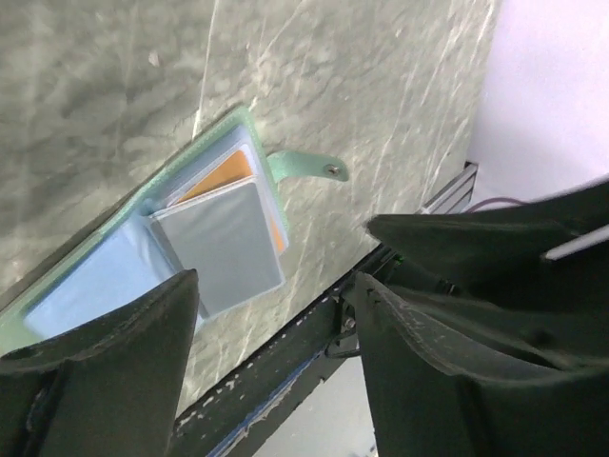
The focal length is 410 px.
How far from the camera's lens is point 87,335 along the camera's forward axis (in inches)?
3.33

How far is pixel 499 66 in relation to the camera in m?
0.576

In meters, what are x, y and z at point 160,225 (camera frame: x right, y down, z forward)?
(-0.068, -0.002, 0.191)

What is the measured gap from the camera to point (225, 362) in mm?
298

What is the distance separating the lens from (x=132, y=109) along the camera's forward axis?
17.6 cm

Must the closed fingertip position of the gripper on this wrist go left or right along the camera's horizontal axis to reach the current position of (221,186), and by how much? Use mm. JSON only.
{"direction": "left", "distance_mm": 32}

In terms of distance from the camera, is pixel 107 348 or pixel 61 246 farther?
pixel 61 246

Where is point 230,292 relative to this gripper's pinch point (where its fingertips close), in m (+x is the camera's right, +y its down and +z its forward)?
(-0.033, 0.019, 0.091)

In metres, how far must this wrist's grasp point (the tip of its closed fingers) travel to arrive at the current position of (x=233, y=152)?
0.087

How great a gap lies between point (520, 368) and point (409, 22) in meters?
0.338

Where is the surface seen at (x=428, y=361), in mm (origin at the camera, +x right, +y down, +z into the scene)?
(22, 24, 73)

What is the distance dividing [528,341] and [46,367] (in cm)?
16.2

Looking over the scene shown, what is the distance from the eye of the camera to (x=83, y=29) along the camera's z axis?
0.491 ft

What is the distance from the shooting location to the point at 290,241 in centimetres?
31.0

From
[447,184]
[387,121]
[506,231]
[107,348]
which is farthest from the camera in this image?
[447,184]

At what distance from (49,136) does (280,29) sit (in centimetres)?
13.6

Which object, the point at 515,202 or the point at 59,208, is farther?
the point at 515,202

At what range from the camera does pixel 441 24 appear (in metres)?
0.384

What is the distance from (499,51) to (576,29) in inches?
3.36

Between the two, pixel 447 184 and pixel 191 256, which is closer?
pixel 191 256

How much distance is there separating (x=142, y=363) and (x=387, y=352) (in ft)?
0.192

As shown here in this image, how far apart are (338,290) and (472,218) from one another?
214mm

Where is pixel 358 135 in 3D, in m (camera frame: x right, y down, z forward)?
(0.043, -0.075, 0.335)

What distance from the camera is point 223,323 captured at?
27.9 centimetres

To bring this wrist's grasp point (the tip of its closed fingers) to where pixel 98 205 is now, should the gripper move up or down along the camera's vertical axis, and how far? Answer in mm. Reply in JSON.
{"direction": "up", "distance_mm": 29}

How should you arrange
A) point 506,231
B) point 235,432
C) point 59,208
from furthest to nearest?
1. point 235,432
2. point 506,231
3. point 59,208

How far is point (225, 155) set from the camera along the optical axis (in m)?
0.206
